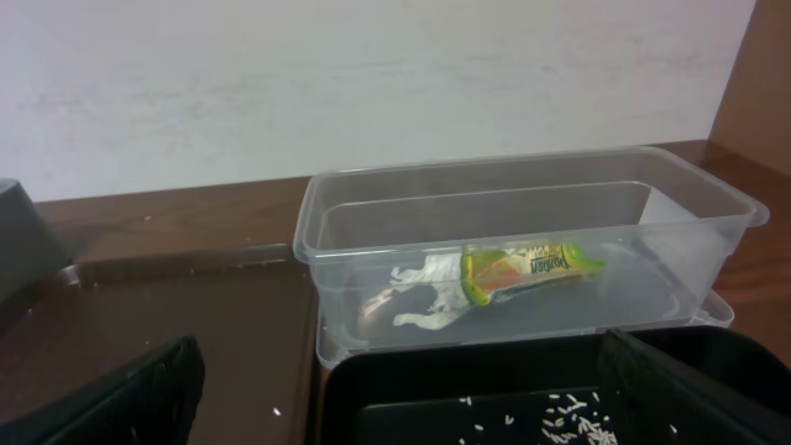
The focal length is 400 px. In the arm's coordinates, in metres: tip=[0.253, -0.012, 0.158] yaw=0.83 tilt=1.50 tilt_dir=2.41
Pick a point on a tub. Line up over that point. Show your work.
Tub: pixel (372, 210)
Spot straight below the gripper: below the image
Gap right in the image ≈ -0.029 m
Gap up in the image ≈ 0.259 m
Image right, in the arm's axes = (cos(yaw), sin(yaw)) = (cos(0.83), sin(0.83)) = (0.675, 0.738)
Image up, in the arm's axes = (-sin(yaw), cos(yaw)) = (-0.738, 0.675)
Move = gap right * image right + gap up * image up = -0.029 * (0.675, 0.738) + 0.259 * (-0.738, 0.675) = (-0.211, 0.153) m
Goal = tip + move = (0.253, -0.012) + (-0.211, 0.153) = (0.042, 0.141) m
Length of the move = sqrt((-0.211)^2 + 0.153^2) = 0.261 m
Lined up to begin with (within 0.02 m)? 0.261 >= 0.02, so no
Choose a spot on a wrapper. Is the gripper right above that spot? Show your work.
Wrapper: pixel (525, 265)
Spot straight below the gripper: below the image
Gap right in the image ≈ 0.081 m
Gap up in the image ≈ 0.159 m
Image right, in the arm's axes = (cos(yaw), sin(yaw)) = (cos(0.83), sin(0.83)) = (0.675, 0.738)
Image up, in the arm's axes = (-sin(yaw), cos(yaw)) = (-0.738, 0.675)
Move = gap right * image right + gap up * image up = 0.081 * (0.675, 0.738) + 0.159 * (-0.738, 0.675) = (-0.063, 0.167) m
Goal = tip + move = (0.253, -0.012) + (-0.063, 0.167) = (0.190, 0.155) m
Length of the move = sqrt((-0.063)^2 + 0.167^2) = 0.178 m
Lined up (within 0.02 m)? 0.178 >= 0.02, so no
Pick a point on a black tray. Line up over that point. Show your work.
Black tray: pixel (494, 360)
Spot straight below the gripper: below the image
Gap right in the image ≈ 0.054 m
Gap up in the image ≈ 0.121 m
Image right, in the arm's axes = (cos(yaw), sin(yaw)) = (cos(0.83), sin(0.83)) = (0.675, 0.738)
Image up, in the arm's axes = (-sin(yaw), cos(yaw)) = (-0.738, 0.675)
Move = gap right * image right + gap up * image up = 0.054 * (0.675, 0.738) + 0.121 * (-0.738, 0.675) = (-0.053, 0.122) m
Goal = tip + move = (0.253, -0.012) + (-0.053, 0.122) = (0.200, 0.110) m
Length of the move = sqrt((-0.053)^2 + 0.122^2) = 0.133 m
Lined up to begin with (within 0.02 m)? 0.133 >= 0.02, so no
